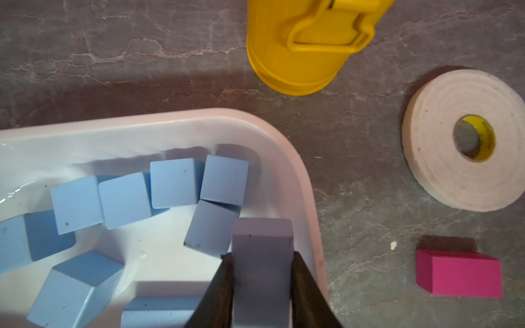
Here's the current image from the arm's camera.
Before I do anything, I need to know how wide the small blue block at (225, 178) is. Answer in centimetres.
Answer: 2.9 centimetres.
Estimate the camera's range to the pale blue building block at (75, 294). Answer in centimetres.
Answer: 11.3 centimetres.
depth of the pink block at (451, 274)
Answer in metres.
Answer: 0.148 metres.
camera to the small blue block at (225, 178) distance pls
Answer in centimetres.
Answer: 12.7 centimetres.
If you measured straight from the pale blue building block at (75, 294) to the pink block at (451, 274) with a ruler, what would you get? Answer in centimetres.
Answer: 27.1 centimetres.
